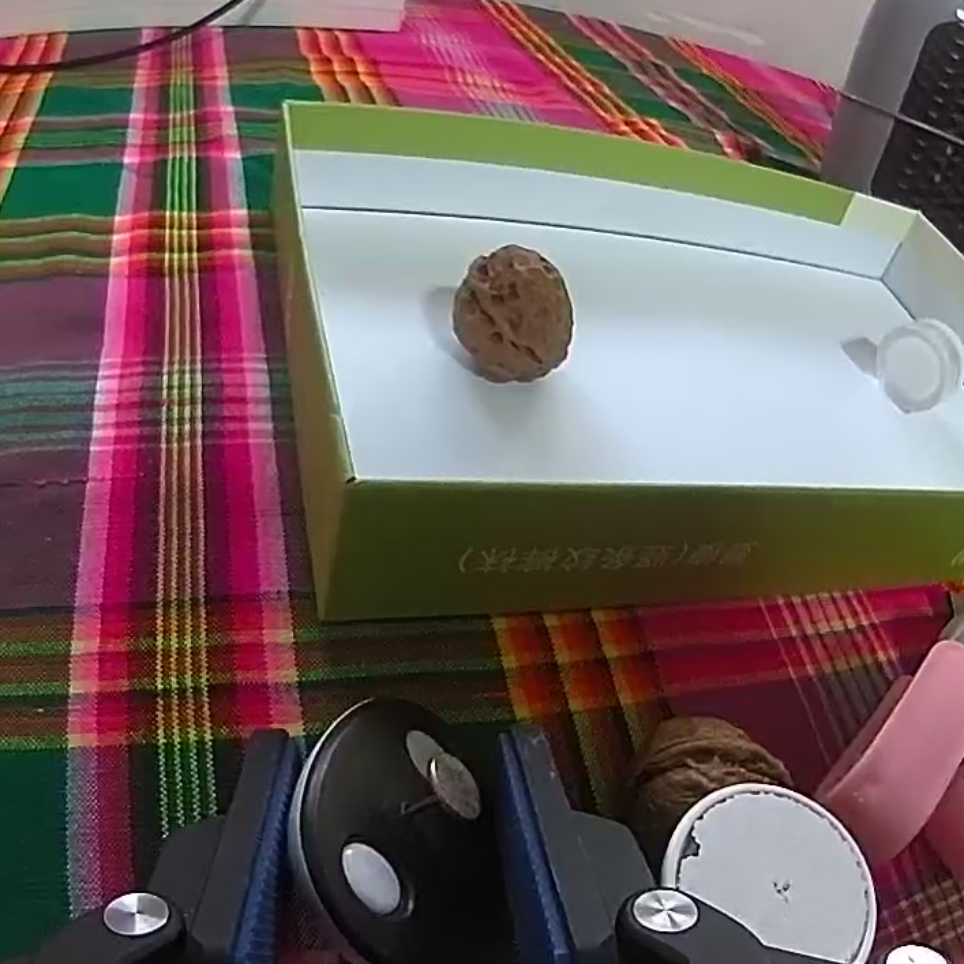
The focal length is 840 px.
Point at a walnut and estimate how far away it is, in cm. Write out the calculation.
Pixel: (513, 315)
Edges: (512, 244), (512, 382)
Span in the image = 382 - 244 = 138 px
Actual span: about 3.2 cm
Depth = focal length * actual span / span in the image = 840 * 3.2 / 138 = 19.5 cm
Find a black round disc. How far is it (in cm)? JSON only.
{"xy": [397, 840], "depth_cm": 10.2}
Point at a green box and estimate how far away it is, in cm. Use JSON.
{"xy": [670, 554], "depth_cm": 14.7}
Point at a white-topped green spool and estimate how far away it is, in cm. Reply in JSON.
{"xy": [772, 874], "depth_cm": 9.7}
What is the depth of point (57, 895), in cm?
11.0
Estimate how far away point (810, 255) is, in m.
0.267
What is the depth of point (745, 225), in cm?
25.5
